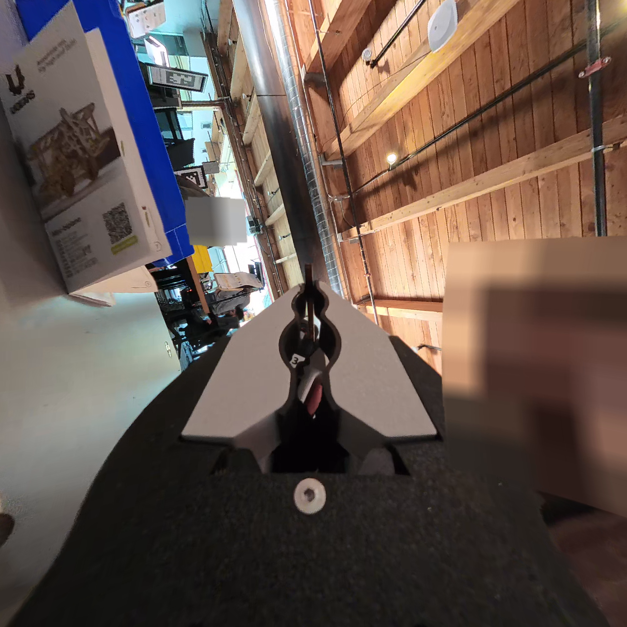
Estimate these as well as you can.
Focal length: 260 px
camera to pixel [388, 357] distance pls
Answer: Close to 8.7 centimetres.
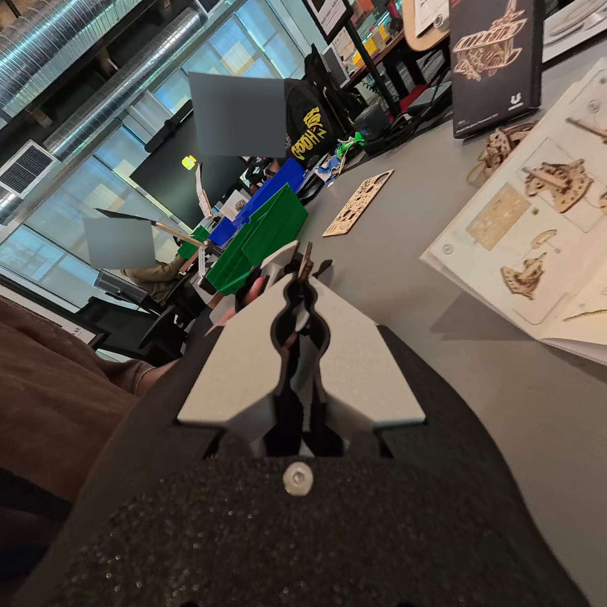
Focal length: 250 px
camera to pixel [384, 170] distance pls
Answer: Close to 53.2 centimetres.
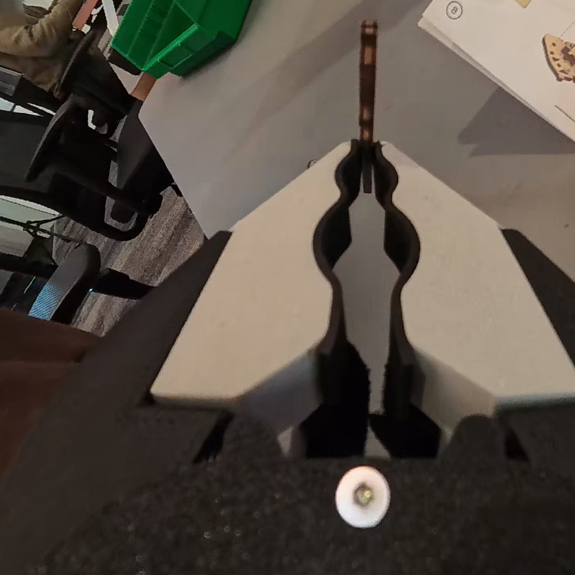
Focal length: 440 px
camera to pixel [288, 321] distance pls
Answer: Close to 7.9 centimetres.
